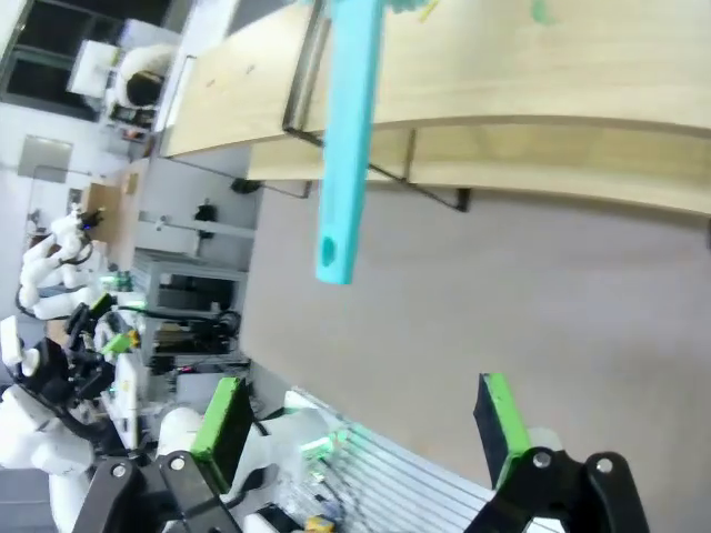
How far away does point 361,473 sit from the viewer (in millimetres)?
911

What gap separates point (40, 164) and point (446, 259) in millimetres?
6538

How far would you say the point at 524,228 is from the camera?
22.09 inches

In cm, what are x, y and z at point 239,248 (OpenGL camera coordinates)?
(-84.1, 18.4, -281.8)

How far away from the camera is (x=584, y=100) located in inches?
7.96

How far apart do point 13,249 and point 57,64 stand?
2.88 meters

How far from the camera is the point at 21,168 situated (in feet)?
14.40

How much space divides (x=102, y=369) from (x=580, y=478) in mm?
512

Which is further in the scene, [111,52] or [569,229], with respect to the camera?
[111,52]

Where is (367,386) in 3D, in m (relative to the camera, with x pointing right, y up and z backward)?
(0.022, -0.216, -0.744)

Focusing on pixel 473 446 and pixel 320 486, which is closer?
pixel 473 446

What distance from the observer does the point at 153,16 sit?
4919mm

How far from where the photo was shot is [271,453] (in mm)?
875

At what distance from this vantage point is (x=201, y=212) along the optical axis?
3.20 metres

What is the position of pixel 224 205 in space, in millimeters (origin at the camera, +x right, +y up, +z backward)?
(-1023, 529, -3001)

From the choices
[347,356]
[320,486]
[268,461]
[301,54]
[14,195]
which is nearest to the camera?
[301,54]

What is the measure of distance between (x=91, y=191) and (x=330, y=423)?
81.76 inches

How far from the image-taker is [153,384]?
2.41m

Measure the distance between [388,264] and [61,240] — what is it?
2041mm

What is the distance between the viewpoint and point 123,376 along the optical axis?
214.9cm

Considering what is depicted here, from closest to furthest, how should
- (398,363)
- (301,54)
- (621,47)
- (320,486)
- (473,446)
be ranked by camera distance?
(621,47), (301,54), (473,446), (398,363), (320,486)

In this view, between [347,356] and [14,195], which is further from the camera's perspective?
[14,195]

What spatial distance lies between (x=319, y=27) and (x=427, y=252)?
417 mm
